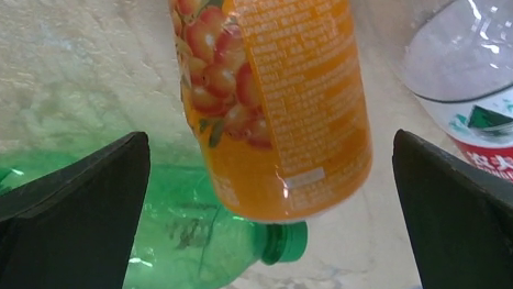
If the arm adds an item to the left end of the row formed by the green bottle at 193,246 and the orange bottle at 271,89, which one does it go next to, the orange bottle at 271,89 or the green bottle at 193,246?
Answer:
the green bottle
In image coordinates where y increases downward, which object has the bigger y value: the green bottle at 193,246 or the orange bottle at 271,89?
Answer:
the green bottle
